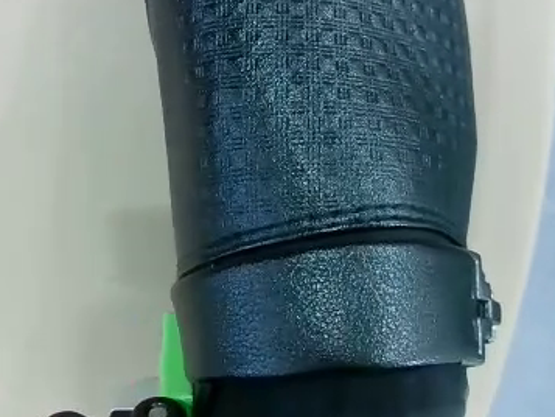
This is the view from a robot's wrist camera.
depth reading for pixel column 226, row 101	0.11 m
nearer item, pixel column 501, row 115 vs pixel column 240, row 266	Pixel column 240, row 266
more distant: pixel column 48, row 33 or pixel column 526, row 168	Pixel column 526, row 168
